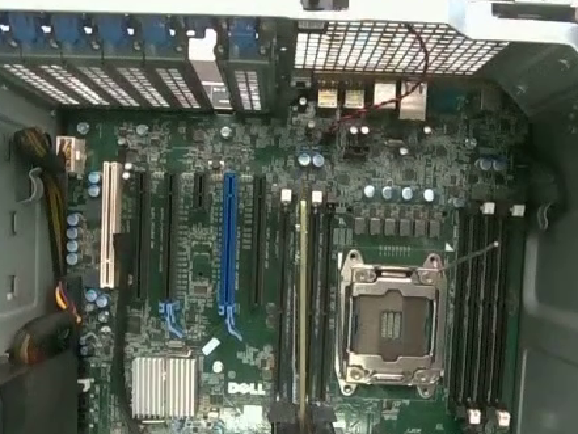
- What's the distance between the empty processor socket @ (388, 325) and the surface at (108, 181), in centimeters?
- 21.7 cm.
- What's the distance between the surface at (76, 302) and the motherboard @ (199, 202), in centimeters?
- 10.8 cm.
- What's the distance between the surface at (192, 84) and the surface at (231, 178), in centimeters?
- 7.8 cm.
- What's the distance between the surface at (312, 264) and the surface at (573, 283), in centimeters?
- 16.3 cm.
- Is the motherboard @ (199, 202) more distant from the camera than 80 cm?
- No.
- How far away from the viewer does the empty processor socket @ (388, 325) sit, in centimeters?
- 36.0 cm.
